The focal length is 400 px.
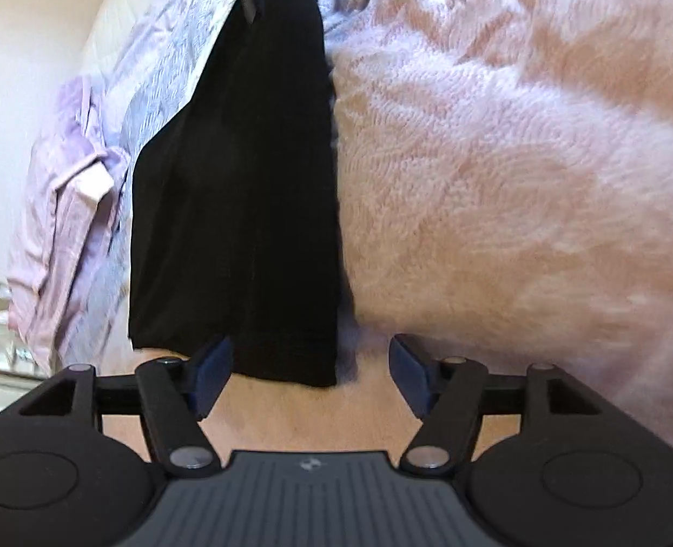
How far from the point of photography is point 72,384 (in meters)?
0.08

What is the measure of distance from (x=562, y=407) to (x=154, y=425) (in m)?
0.09

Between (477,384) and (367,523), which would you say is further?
(477,384)

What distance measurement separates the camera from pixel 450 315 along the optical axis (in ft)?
0.46

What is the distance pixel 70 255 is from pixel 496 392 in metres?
0.90

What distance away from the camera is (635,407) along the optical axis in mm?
91

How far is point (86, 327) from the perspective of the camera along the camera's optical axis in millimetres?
814

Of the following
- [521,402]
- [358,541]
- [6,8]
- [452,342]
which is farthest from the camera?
[6,8]

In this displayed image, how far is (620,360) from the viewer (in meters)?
0.10

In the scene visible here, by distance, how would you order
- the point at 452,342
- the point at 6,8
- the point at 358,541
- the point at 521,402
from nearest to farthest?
the point at 358,541 < the point at 521,402 < the point at 452,342 < the point at 6,8

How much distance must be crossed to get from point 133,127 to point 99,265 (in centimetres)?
31.3

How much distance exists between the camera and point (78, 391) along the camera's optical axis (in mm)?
78

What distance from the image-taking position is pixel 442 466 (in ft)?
0.20

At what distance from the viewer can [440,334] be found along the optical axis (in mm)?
143

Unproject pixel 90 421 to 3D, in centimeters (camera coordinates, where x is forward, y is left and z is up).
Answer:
(6.9, 5.1, -3.2)

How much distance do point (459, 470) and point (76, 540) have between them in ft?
0.20

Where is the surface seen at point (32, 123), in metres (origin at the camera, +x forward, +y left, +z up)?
(0.956, 0.969, 0.471)

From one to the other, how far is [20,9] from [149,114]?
0.80m

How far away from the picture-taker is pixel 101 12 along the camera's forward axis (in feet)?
2.69

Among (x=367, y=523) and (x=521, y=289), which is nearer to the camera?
(x=367, y=523)

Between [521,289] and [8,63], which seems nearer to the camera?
[521,289]

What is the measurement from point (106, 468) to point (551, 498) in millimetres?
72

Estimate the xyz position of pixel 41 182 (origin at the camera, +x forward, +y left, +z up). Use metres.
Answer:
(0.718, 0.663, 0.199)
